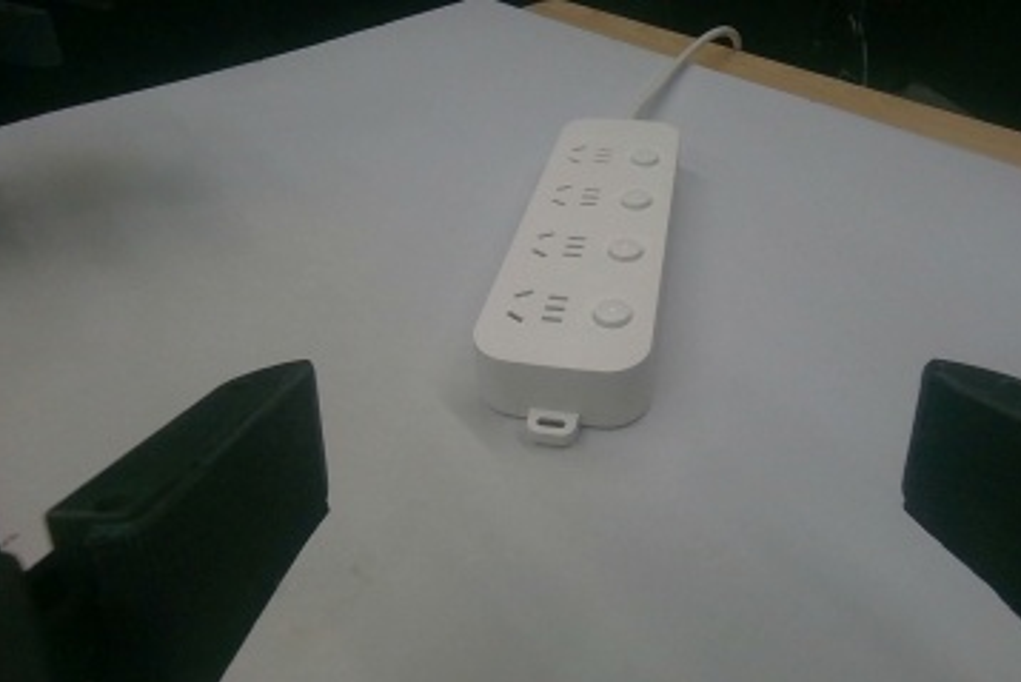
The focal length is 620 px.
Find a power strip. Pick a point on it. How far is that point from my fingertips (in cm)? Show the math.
Where the fingertips would meet: pixel (595, 378), depth ≈ 11.2 cm
Power strip: pixel (566, 323), depth ≈ 23.3 cm
Forward = object depth − fingertip depth = 23.3 − 11.2 = 12.1 cm
Right of the fingertips ≈ -0.2 cm
Down from the fingertips ≈ -1.3 cm
Distance = √(forward² + right² + down²) = √(12.1² + (-0.2)² + (-1.3)²) = 12.2 cm
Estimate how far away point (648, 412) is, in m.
0.24
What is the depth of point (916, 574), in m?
0.19
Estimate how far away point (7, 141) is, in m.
0.44
